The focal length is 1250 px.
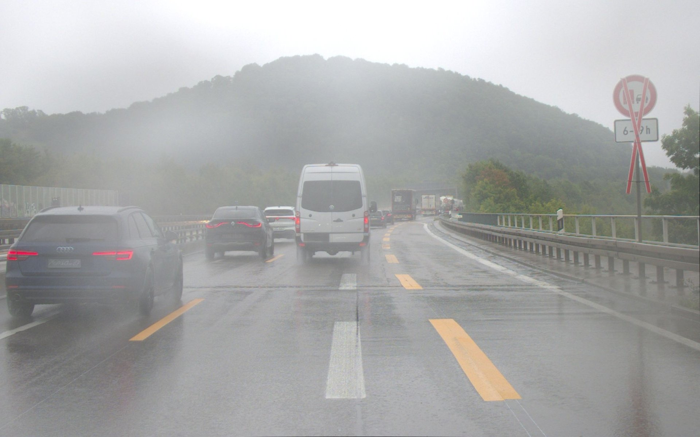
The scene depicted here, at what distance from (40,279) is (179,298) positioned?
272 centimetres

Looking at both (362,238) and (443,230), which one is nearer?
(443,230)

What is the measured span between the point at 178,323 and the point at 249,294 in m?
20.3

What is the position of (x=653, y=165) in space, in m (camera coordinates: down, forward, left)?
(-0.83, 21.39, -5.25)

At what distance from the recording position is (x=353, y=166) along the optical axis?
32.1 m

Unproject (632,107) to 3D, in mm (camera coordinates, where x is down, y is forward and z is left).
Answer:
(-1824, 21410, -4873)

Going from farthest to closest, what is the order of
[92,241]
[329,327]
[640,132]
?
1. [329,327]
2. [640,132]
3. [92,241]

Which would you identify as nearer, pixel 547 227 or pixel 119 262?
pixel 119 262

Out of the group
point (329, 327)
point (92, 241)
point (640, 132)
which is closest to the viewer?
point (92, 241)

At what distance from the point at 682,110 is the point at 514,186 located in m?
3.10

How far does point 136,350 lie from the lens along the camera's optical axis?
1473 cm

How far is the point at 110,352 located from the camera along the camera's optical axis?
14650 millimetres

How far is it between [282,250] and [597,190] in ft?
39.6

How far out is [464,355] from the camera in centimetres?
1197

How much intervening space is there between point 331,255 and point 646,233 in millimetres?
9216

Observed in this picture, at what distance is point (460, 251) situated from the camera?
72.2 feet

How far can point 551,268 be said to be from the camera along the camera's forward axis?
21.8 meters

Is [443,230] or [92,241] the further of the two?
[443,230]

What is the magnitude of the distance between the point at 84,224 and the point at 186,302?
254 cm

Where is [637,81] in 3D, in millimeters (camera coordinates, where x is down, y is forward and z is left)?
(-2263, 21408, -4960)

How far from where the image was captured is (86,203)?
14.7 m

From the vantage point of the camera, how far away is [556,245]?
71.1 feet

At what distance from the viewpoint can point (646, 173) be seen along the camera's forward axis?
21434 mm
